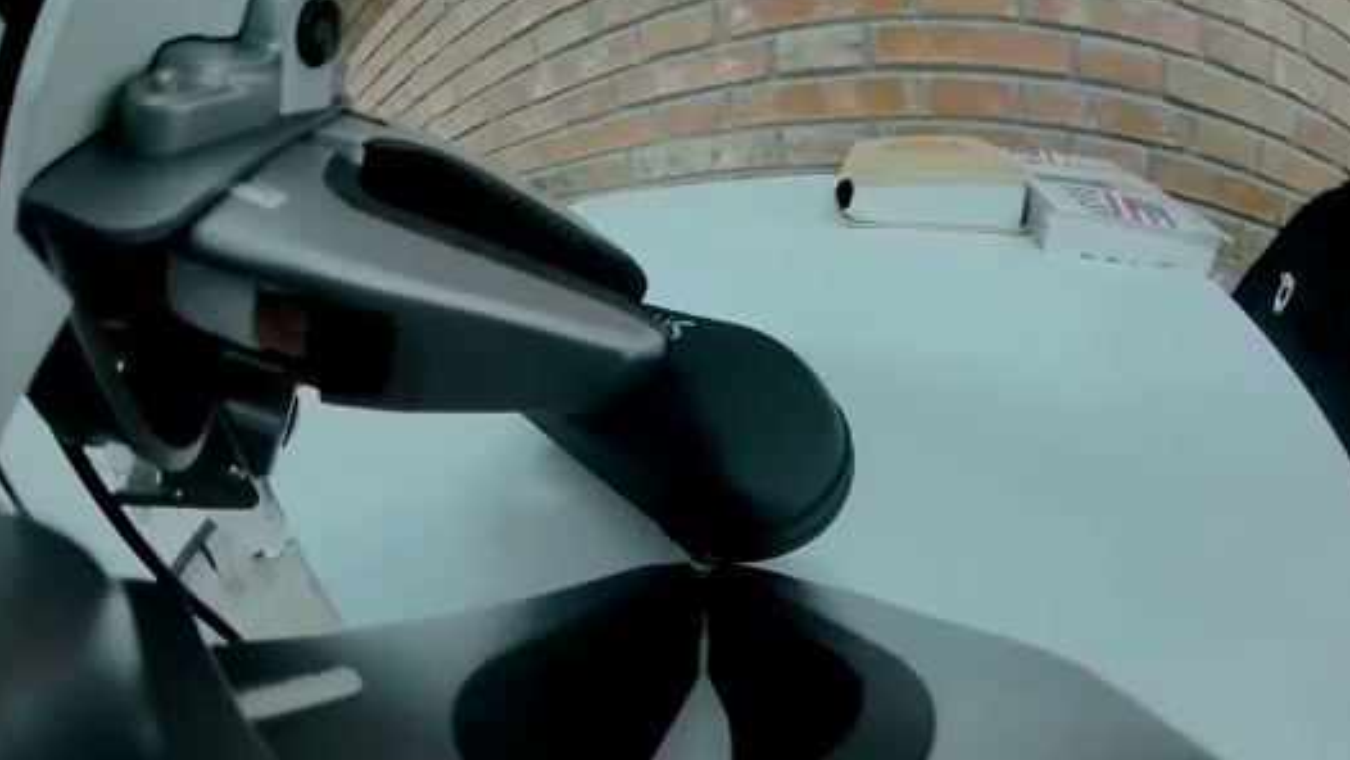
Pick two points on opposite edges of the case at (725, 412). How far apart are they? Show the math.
Real span ≈ 6.3 cm
Edge pixels: (643, 512), (782, 344)
Apparent span = √((782 − 643)² + (512 − 344)²) = 218 px
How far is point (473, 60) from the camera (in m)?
0.524
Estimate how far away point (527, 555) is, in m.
0.128
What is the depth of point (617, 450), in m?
0.105
